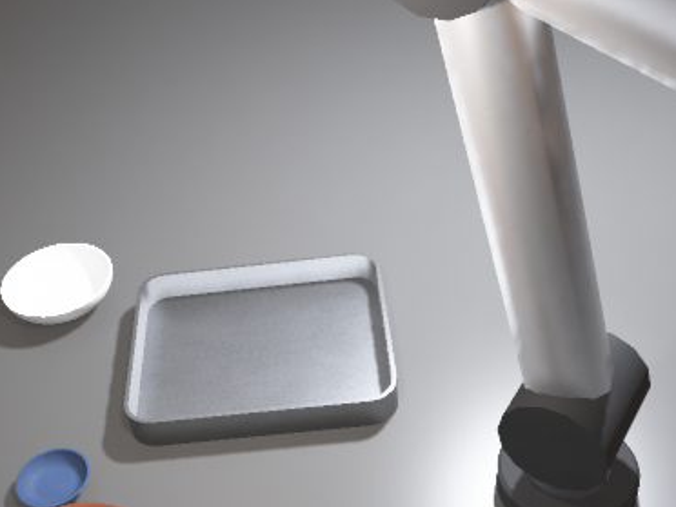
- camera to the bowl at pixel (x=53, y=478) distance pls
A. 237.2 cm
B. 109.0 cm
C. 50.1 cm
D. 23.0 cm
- B
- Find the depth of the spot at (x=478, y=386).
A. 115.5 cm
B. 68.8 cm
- A
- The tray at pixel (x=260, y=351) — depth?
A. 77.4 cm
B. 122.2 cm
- B
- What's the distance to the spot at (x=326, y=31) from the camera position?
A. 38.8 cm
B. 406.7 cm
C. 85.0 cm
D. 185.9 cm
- D
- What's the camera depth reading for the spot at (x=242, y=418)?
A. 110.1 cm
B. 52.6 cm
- A
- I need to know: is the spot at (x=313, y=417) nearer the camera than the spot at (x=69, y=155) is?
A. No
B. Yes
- B
